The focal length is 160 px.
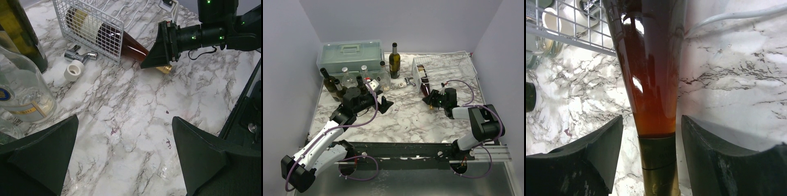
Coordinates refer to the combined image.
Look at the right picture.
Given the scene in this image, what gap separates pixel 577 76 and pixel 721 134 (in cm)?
23.9

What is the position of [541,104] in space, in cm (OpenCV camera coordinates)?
(-25.8, 1.2, 35.0)

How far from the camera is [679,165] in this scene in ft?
0.509

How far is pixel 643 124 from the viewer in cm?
11.8

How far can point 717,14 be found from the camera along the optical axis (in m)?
0.137

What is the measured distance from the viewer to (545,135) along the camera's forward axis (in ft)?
1.100

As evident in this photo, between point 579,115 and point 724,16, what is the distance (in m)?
0.241

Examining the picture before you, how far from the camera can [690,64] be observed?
15.1cm

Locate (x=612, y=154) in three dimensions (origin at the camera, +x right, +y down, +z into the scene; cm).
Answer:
(-3.2, 4.0, 11.4)

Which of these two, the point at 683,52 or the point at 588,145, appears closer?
the point at 588,145

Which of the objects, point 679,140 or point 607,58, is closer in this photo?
point 679,140

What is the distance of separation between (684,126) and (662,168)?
0.123 ft

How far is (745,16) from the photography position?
0.400ft

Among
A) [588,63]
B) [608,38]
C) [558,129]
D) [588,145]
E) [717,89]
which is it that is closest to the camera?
[588,145]

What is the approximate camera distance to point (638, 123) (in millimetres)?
120

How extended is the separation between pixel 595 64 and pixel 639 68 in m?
0.154

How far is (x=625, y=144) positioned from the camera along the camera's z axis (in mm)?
197
